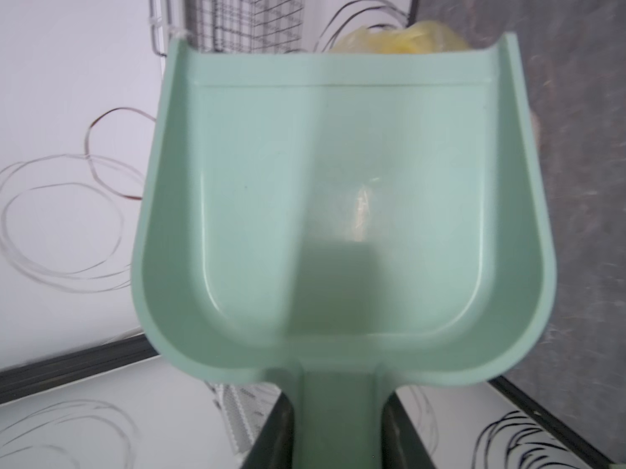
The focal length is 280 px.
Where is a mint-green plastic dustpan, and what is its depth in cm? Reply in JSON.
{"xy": [343, 265], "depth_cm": 12.0}
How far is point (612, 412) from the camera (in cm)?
36.0
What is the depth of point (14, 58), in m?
0.316
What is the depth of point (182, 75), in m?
0.121
